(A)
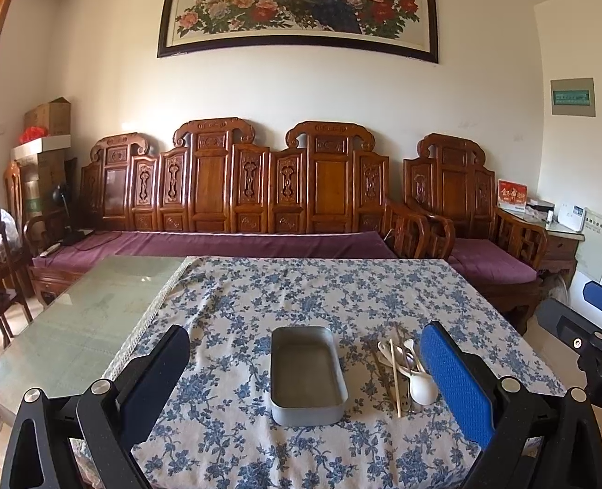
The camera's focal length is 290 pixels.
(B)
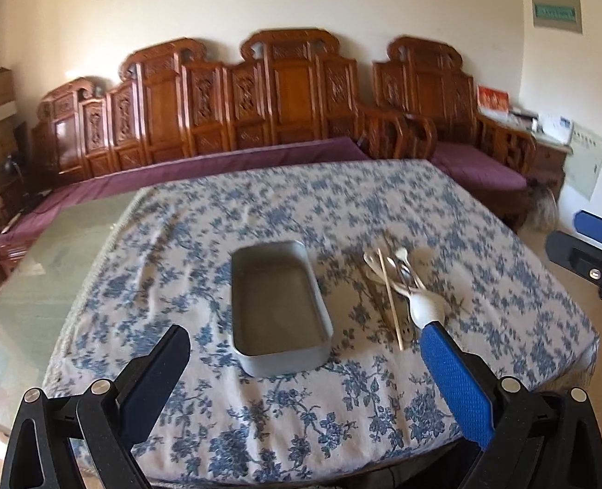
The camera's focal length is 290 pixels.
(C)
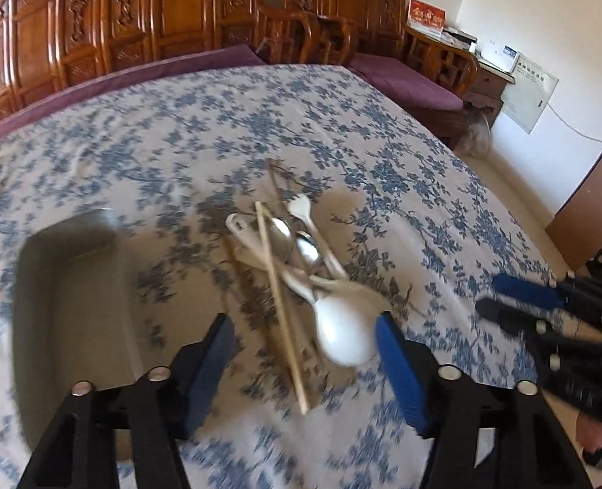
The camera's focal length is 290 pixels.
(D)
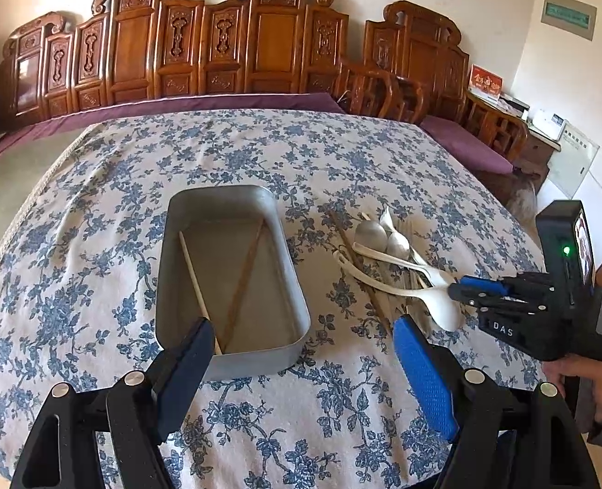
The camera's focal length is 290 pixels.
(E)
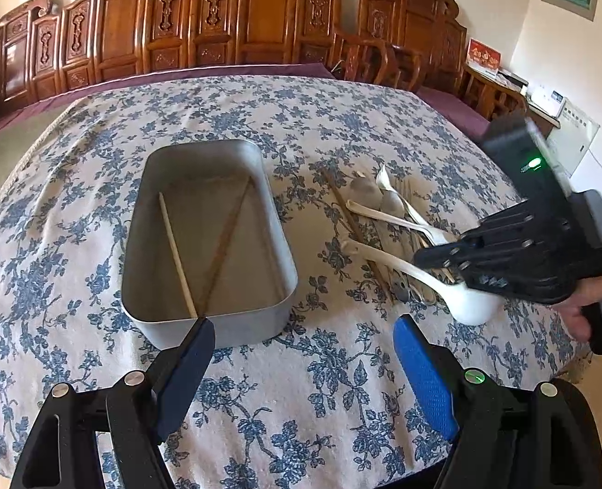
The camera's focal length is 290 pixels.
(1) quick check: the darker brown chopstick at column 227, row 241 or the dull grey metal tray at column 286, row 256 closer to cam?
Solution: the dull grey metal tray
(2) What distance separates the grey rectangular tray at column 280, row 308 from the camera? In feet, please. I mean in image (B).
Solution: 1.4ft
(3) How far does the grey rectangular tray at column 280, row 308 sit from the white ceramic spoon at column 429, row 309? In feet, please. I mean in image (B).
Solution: 0.7ft
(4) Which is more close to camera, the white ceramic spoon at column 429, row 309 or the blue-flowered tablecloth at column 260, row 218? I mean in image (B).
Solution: the white ceramic spoon
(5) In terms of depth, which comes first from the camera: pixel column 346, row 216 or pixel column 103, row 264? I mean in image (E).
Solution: pixel column 103, row 264
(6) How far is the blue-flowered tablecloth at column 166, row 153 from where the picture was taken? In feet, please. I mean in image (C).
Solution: 1.1ft
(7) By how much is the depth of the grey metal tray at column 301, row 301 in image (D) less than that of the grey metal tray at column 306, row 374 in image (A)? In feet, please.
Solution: 0.9ft
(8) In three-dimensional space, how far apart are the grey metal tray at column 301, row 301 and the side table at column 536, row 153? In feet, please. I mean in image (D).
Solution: 5.9ft
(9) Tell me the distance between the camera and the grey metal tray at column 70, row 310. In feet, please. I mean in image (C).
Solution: 0.7ft
